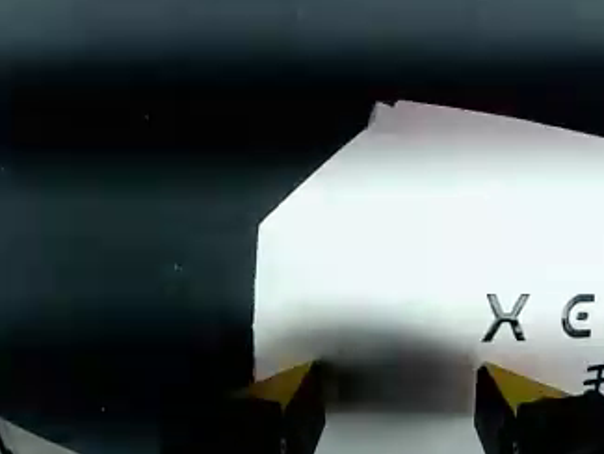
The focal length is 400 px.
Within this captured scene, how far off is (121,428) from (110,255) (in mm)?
91

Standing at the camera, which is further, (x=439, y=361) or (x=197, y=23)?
(x=197, y=23)

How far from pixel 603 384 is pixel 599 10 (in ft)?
0.580

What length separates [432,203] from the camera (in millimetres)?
107

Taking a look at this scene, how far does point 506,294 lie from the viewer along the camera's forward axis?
10.5cm

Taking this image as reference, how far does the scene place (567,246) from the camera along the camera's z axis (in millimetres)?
103

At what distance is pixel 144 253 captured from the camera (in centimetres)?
16.2

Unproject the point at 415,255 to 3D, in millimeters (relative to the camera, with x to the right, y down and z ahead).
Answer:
(32, 8, 108)

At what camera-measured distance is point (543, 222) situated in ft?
0.341

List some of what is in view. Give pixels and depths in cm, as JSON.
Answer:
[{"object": "white box", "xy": [510, 255], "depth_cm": 10.5}]

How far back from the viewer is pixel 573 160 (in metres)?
0.103

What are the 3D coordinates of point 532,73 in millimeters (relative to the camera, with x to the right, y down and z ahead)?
(96, -68, 139)

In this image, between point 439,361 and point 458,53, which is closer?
point 439,361

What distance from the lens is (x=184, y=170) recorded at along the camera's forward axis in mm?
158

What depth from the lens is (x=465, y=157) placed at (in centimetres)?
10.6

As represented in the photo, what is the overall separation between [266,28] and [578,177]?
13.4cm

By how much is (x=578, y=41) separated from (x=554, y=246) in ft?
0.362

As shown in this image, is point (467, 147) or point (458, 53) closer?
point (467, 147)
